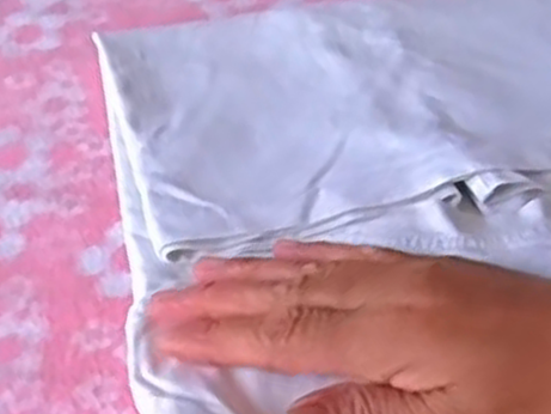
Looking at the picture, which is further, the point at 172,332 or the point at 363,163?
the point at 363,163

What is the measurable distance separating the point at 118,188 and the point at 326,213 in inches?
3.81

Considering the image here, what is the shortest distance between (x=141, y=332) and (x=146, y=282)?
3.5 cm

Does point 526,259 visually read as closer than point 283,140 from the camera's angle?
Yes

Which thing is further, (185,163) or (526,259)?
(185,163)

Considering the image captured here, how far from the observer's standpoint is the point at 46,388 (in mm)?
349

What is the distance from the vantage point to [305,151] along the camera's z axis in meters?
0.43

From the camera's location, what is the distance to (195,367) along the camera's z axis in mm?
325

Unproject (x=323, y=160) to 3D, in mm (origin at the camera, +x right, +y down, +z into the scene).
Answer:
(22, -21, 427)

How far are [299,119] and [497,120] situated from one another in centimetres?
9.4

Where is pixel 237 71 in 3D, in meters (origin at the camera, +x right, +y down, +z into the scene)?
(-0.019, -0.068, 0.482)

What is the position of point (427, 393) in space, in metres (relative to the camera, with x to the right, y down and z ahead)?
(0.048, 0.059, 0.292)

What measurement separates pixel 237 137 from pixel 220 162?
0.02 meters

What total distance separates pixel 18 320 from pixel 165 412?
0.10m

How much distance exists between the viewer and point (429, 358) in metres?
0.29

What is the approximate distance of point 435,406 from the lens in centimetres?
28.9

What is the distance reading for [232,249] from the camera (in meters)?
0.39

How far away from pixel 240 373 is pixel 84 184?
0.492ft

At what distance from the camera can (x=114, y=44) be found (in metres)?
0.49

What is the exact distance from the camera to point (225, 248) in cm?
38.6

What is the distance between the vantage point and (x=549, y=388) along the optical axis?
28.0 cm
